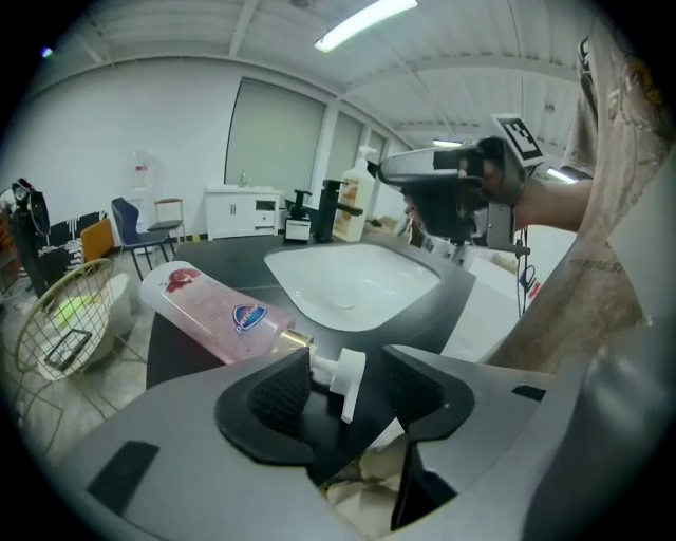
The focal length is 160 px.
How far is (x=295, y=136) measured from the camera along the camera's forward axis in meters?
2.306

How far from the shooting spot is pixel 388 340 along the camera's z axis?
18.6 centimetres

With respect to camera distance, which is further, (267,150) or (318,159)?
(318,159)

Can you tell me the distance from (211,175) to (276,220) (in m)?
1.216

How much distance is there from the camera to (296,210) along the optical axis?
410 millimetres

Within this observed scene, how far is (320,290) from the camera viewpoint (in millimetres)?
299

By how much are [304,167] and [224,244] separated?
3080mm

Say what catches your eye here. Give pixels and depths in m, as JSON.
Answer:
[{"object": "bottle", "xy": [217, 313], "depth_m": 0.115}]

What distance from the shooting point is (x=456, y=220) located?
6.43 inches

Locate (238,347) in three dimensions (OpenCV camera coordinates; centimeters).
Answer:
(-7.9, 5.9, 10.0)

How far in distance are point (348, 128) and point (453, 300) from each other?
3941 millimetres

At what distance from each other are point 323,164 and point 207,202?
2.205m

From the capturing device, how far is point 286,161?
2.446 metres

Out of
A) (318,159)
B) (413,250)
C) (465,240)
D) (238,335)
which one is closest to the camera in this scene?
(238,335)

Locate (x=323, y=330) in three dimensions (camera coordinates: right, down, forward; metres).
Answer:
(-0.024, 0.074, 0.185)

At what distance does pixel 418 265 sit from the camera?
0.495m

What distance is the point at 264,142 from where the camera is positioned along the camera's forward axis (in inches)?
80.41

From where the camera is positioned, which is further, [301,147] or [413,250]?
[301,147]
